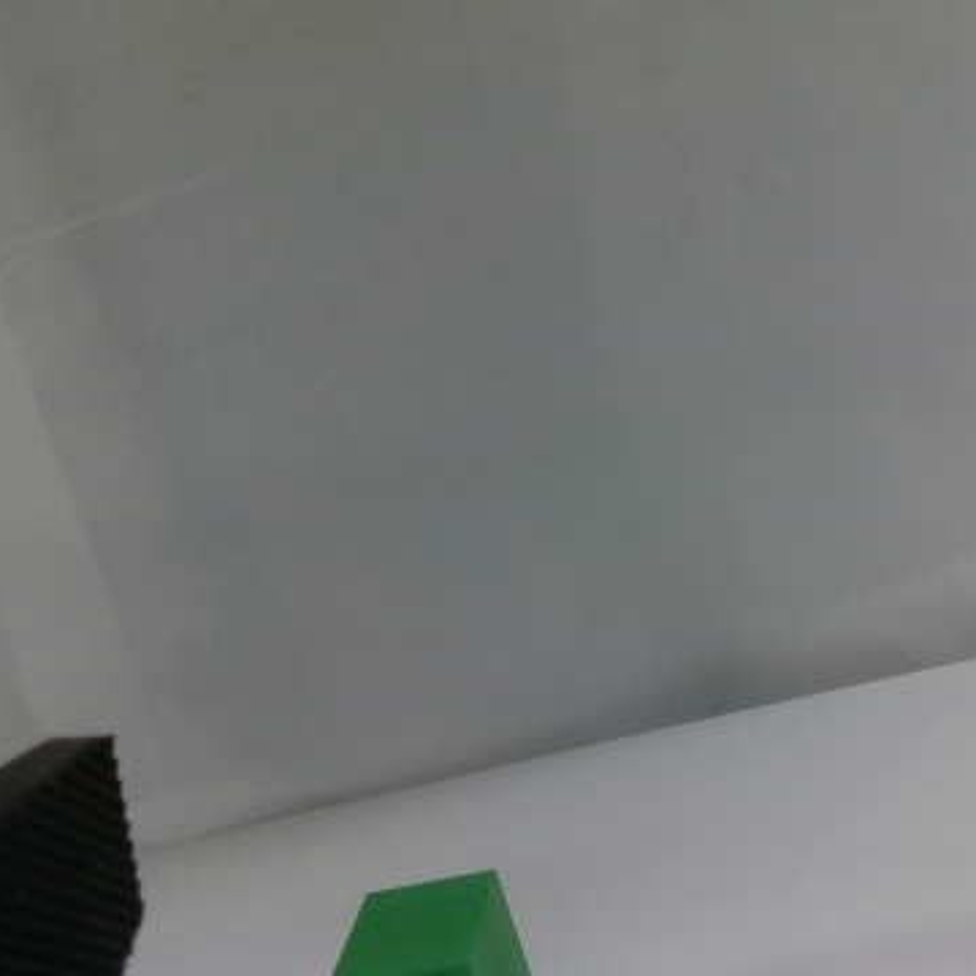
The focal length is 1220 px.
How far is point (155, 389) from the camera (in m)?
0.572
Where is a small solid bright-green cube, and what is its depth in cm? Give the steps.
Pixel: (429, 931)
Opposite edges: (356, 923), (511, 923)
Size in the image = 511 - 356 = 155 px
Physical size ~ 5.4 cm
Distance = focal length * physical size / size in the image = 1220 * 5.4 / 155 = 42.5 cm
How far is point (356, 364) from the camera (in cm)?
57.2
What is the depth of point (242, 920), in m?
0.547
